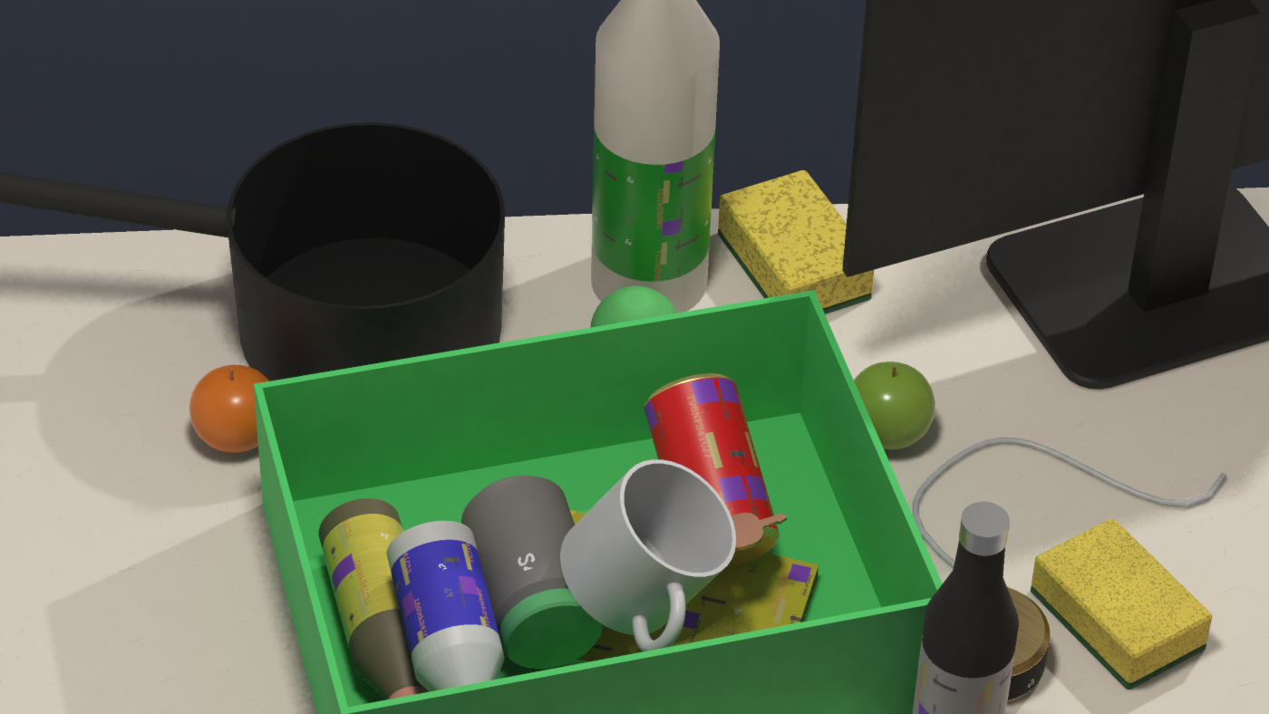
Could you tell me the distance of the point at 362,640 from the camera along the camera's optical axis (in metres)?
2.322

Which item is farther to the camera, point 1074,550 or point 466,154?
point 466,154

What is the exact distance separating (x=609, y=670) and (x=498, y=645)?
90 mm

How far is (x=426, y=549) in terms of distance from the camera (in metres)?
2.297

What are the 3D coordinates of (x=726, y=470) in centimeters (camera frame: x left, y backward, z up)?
(-6.2, -237.9, -7.7)

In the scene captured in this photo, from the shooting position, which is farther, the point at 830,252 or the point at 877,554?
the point at 830,252

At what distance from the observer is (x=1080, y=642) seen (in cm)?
240.1

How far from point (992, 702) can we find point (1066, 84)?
1.536ft

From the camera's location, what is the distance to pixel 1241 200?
2714 millimetres

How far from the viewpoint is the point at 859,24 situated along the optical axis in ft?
9.655

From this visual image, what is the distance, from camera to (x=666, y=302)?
2.548m

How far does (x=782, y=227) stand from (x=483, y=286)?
25.8 cm

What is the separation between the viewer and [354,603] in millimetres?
2342

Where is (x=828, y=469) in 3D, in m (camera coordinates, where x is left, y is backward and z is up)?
(-0.138, -2.497, -0.080)

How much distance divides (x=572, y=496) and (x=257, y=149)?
63.5 cm

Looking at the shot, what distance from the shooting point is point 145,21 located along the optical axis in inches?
113.28
